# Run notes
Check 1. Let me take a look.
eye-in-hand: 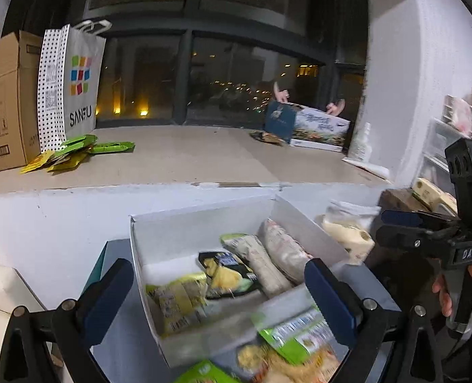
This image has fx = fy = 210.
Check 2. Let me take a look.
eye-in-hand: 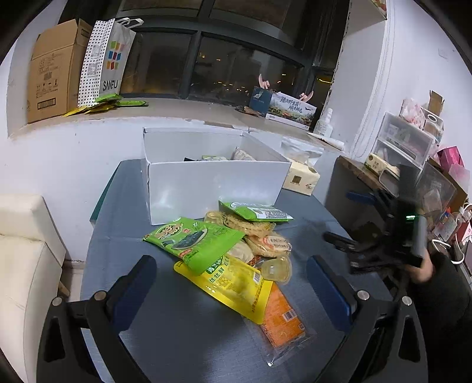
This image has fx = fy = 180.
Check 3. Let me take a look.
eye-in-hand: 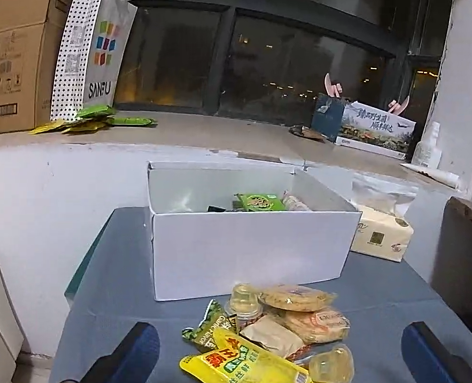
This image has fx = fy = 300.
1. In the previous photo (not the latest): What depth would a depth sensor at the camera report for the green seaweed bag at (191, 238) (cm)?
21.5 centimetres
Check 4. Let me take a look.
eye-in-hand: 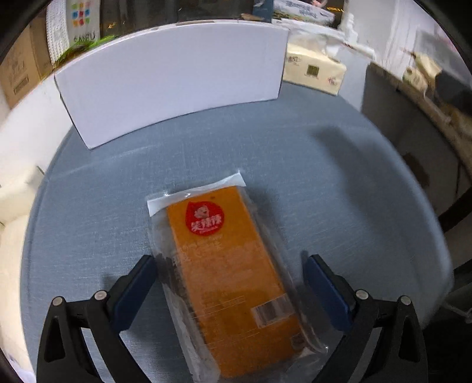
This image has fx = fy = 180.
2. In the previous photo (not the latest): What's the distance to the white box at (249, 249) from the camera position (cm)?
35.3 centimetres
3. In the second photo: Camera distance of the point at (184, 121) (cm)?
45.6 centimetres
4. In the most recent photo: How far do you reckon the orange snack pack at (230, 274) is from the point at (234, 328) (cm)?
3.2 centimetres
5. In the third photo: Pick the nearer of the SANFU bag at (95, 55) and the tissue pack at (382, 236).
the tissue pack
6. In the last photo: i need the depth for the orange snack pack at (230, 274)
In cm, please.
10.0 centimetres
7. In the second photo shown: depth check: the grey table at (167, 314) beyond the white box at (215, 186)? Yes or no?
no
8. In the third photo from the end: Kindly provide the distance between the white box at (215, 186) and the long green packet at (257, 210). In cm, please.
8.4 centimetres
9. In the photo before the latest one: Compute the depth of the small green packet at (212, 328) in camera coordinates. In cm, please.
27.1 centimetres
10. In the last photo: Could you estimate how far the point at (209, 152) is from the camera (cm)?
17.1 centimetres
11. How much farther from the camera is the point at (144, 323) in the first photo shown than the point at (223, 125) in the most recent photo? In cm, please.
4.6 centimetres
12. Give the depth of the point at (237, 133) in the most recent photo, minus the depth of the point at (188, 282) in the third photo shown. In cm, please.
-15.3 centimetres
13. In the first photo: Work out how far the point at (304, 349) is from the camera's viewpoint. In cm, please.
19.9 centimetres
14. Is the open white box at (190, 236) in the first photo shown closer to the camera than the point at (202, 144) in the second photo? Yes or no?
yes
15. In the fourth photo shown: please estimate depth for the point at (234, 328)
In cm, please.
8.2 centimetres
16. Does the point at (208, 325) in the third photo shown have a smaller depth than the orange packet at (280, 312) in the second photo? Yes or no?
no
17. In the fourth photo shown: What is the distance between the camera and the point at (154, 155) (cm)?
16.8 centimetres
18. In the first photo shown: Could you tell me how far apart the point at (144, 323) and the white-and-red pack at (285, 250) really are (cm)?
26.2 centimetres
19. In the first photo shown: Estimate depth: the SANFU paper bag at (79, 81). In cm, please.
47.3 centimetres
